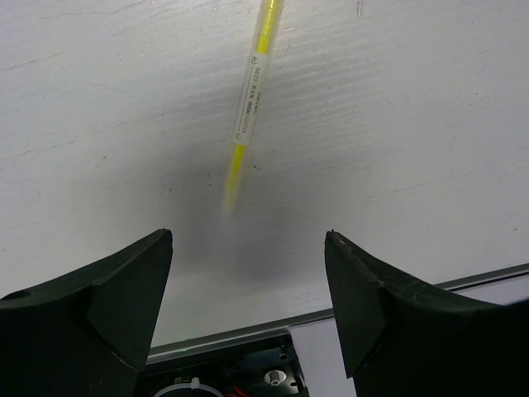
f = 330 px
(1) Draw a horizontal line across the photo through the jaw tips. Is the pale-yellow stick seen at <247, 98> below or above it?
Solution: Above
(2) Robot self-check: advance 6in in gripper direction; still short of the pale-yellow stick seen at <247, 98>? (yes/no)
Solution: No
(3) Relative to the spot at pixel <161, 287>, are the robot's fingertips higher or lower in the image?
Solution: Higher
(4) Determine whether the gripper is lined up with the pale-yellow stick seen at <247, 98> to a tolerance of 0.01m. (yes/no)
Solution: No
